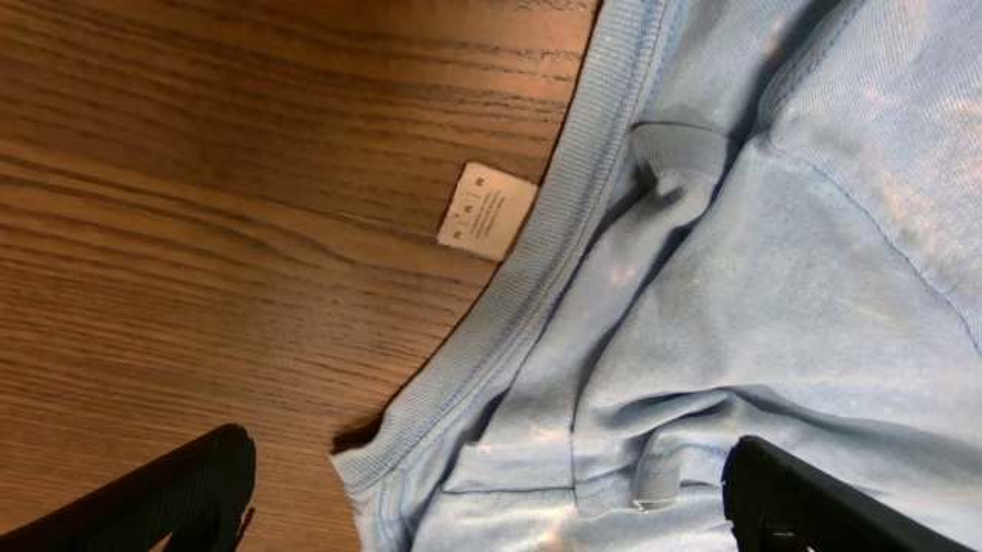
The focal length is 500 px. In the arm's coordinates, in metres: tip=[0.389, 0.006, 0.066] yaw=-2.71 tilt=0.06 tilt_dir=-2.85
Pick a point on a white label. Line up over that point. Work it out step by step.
White label: pixel (493, 201)
Where the gripper would land: (475, 279)
Error right in the picture ≈ 0.005 m
Error up in the picture ≈ 0.026 m
Picture right, in the arm's axes = (cos(yaw), sin(yaw)) = (cos(-2.71), sin(-2.71)) = (-0.908, -0.418)
Picture up, in the arm's axes = (-sin(yaw), cos(yaw)) = (0.418, -0.908)
Move = error right × picture right + error up × picture up = 0.005 × (-0.908, -0.418) + 0.026 × (0.418, -0.908) = (0.006, -0.026) m
Target = tip + move = (0.389, 0.006) + (0.006, -0.026) = (0.395, -0.020) m
Distance to move = √(0.006² + (-0.026)²) = 0.027 m
Already lined up (within 0.02 m)? 0.027 ≥ 0.02, so no
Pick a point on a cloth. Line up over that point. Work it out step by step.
Cloth: pixel (731, 298)
Where the gripper would land: (475, 279)
Error right in the picture ≈ 0.085 m
Error up in the picture ≈ -0.007 m
Picture right, in the arm's axes = (cos(yaw), sin(yaw)) = (cos(-2.71), sin(-2.71)) = (-0.908, -0.418)
Picture up, in the arm's axes = (-sin(yaw), cos(yaw)) = (0.418, -0.908)
Move = error right × picture right + error up × picture up = 0.085 × (-0.908, -0.418) + (-0.007) × (0.418, -0.908) = (-0.080, -0.029) m
Target = tip + move = (0.389, 0.006) + (-0.080, -0.029) = (0.309, -0.023) m
Distance to move = √((-0.080)² + (-0.029)²) = 0.085 m
Already lined up (within 0.02 m)? 0.085 ≥ 0.02, so no
